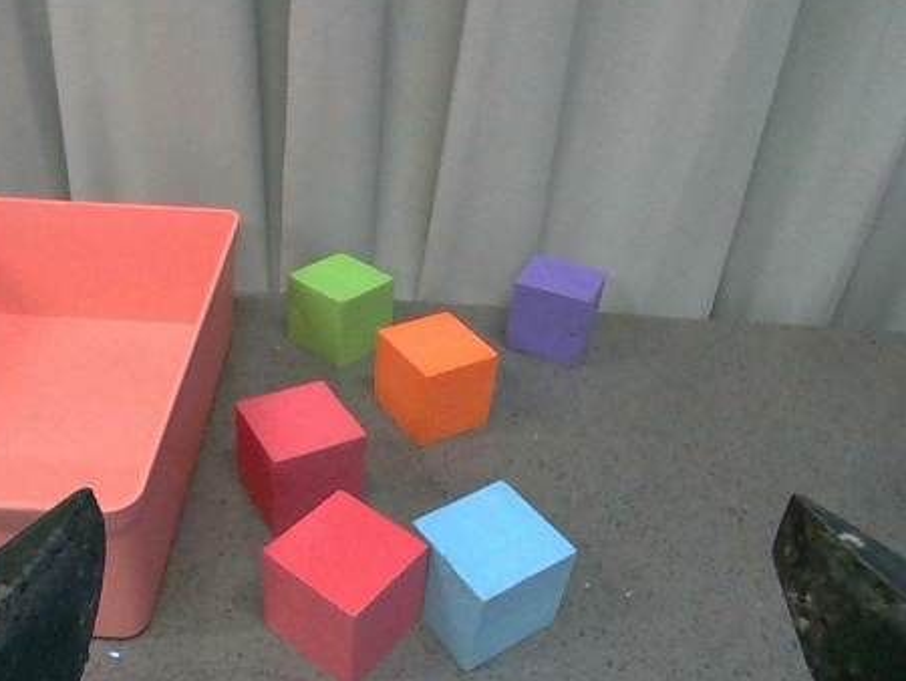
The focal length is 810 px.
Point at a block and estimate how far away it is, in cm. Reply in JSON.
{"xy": [345, 575], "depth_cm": 38.3}
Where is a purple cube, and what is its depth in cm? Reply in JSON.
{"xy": [558, 293], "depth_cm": 63.0}
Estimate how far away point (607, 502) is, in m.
0.522
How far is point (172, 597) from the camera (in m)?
0.439
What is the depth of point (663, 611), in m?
0.450
